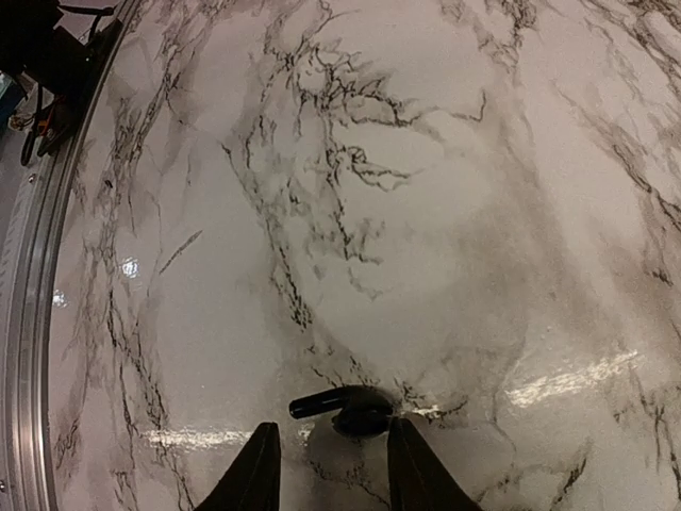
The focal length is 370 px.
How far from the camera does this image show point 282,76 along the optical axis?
0.17 metres

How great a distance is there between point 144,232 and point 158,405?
8.4cm

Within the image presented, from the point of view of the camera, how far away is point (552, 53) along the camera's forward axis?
0.12m

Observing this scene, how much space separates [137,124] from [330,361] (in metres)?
0.20

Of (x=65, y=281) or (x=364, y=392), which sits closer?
(x=364, y=392)

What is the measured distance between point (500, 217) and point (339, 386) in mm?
73

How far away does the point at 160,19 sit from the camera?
28.2 cm

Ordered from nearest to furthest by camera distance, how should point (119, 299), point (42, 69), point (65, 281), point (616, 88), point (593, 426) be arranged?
point (593, 426) < point (616, 88) < point (119, 299) < point (65, 281) < point (42, 69)

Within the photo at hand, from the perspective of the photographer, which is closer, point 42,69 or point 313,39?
point 313,39

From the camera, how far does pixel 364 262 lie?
11.9 centimetres

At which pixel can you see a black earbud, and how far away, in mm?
(349, 407), 99 mm

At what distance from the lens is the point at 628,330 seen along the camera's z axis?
8.0 cm

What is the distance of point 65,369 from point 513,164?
0.24 metres

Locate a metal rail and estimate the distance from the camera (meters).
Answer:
(26, 320), 0.198 meters

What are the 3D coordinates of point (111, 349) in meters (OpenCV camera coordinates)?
(-0.106, 0.047, 0.151)

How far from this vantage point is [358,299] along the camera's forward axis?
11.5 cm

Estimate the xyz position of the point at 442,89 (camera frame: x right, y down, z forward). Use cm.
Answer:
(4.4, -6.4, 13.1)

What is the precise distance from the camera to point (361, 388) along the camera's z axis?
0.10 metres

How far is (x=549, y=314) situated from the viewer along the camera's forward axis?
92 millimetres
